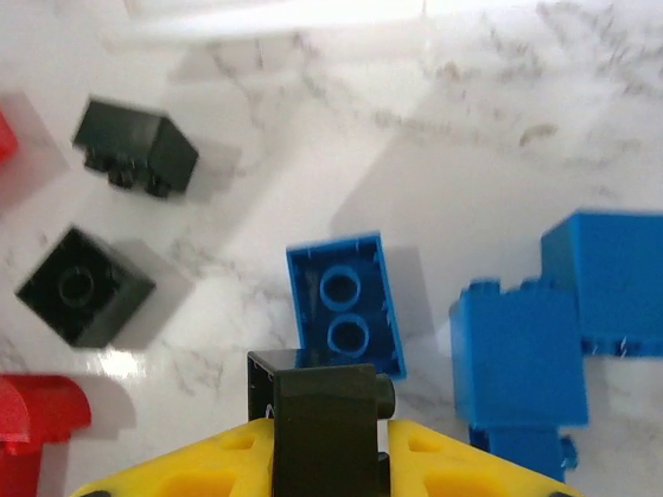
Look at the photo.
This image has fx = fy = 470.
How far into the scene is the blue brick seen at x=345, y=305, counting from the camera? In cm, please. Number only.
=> 15.0
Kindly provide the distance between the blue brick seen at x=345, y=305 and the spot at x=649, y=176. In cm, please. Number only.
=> 12.4
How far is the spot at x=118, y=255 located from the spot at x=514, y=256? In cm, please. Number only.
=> 14.4
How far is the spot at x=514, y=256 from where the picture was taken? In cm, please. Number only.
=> 17.1
